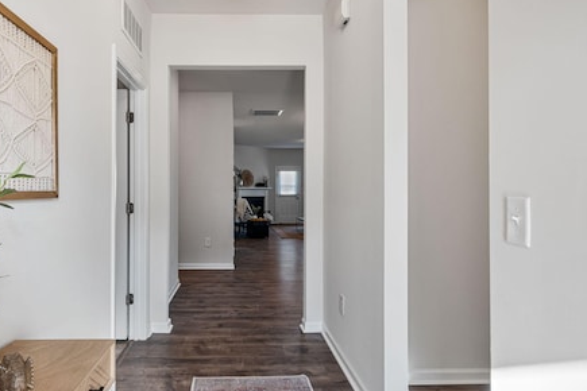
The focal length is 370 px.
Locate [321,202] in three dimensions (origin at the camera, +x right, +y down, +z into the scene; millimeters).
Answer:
(219, 60, 3333)

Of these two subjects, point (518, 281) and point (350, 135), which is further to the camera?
point (350, 135)

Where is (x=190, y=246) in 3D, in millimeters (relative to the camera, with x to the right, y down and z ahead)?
(-1589, 766, 5562)

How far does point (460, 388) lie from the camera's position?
253 cm

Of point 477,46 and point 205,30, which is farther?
point 205,30

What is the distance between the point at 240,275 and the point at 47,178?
406cm

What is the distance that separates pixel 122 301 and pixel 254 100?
402 cm

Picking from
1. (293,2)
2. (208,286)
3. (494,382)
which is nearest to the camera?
(494,382)

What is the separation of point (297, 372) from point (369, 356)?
593 mm

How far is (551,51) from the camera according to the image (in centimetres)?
94

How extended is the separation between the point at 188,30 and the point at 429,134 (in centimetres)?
214

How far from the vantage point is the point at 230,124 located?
18.4 ft

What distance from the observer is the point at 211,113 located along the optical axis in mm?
5563

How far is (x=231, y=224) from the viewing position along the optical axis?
18.7ft

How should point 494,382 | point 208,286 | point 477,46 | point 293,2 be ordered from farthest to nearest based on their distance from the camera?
point 208,286 → point 293,2 → point 477,46 → point 494,382

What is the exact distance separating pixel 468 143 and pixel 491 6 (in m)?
1.46

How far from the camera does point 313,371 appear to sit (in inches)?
103

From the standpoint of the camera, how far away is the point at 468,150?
8.19 feet

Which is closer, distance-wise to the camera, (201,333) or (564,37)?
(564,37)

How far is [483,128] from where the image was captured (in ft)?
8.22

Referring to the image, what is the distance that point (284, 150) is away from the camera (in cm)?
1274

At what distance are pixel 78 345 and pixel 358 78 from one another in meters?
2.05

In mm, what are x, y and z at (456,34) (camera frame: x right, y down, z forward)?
(985, -1003, 2455)
